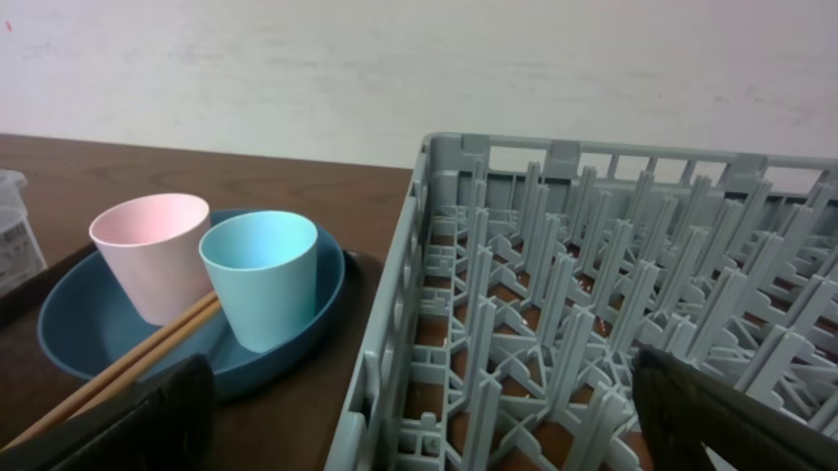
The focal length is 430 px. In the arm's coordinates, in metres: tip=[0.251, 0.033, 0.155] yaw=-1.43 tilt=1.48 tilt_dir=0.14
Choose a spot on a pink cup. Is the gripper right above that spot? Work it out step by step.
Pink cup: pixel (166, 267)
Going straight down, the gripper lands: below the picture
Offset right in the picture ≈ -0.170 m
Offset up in the picture ≈ 0.176 m
Picture right, in the arm's axes = (cos(yaw), sin(yaw)) = (cos(-1.43), sin(-1.43)) = (0.140, -0.990)
Picture up, in the arm's axes = (-sin(yaw), cos(yaw)) = (0.990, 0.140)
Move = offset right * picture right + offset up * picture up = -0.170 * (0.140, -0.990) + 0.176 * (0.990, 0.140) = (0.150, 0.193) m
New position = tip + move = (0.251, 0.033) + (0.150, 0.193) = (0.401, 0.226) m
Length of the move = sqrt(0.150^2 + 0.193^2) = 0.244 m
Lined up (within 0.02 m)? 0.244 >= 0.02, so no
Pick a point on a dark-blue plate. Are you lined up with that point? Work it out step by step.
Dark-blue plate: pixel (92, 326)
Going straight down, the gripper lands: below the picture
Offset right in the picture ≈ -0.232 m
Offset up in the picture ≈ 0.165 m
Picture right, in the arm's axes = (cos(yaw), sin(yaw)) = (cos(-1.43), sin(-1.43)) = (0.140, -0.990)
Picture up, in the arm's axes = (-sin(yaw), cos(yaw)) = (0.990, 0.140)
Move = offset right * picture right + offset up * picture up = -0.232 * (0.140, -0.990) + 0.165 * (0.990, 0.140) = (0.131, 0.253) m
New position = tip + move = (0.251, 0.033) + (0.131, 0.253) = (0.382, 0.286) m
Length of the move = sqrt(0.131^2 + 0.253^2) = 0.285 m
Lined up (within 0.02 m)? 0.285 >= 0.02, so no
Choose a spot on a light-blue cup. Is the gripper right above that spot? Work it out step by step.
Light-blue cup: pixel (257, 249)
Going straight down, the gripper lands: below the picture
Offset right in the picture ≈ -0.117 m
Offset up in the picture ≈ 0.202 m
Picture right, in the arm's axes = (cos(yaw), sin(yaw)) = (cos(-1.43), sin(-1.43)) = (0.140, -0.990)
Picture up, in the arm's axes = (-sin(yaw), cos(yaw)) = (0.990, 0.140)
Move = offset right * picture right + offset up * picture up = -0.117 * (0.140, -0.990) + 0.202 * (0.990, 0.140) = (0.184, 0.144) m
New position = tip + move = (0.251, 0.033) + (0.184, 0.144) = (0.435, 0.177) m
Length of the move = sqrt(0.184^2 + 0.144^2) = 0.234 m
Lined up (within 0.02 m)? 0.234 >= 0.02, so no
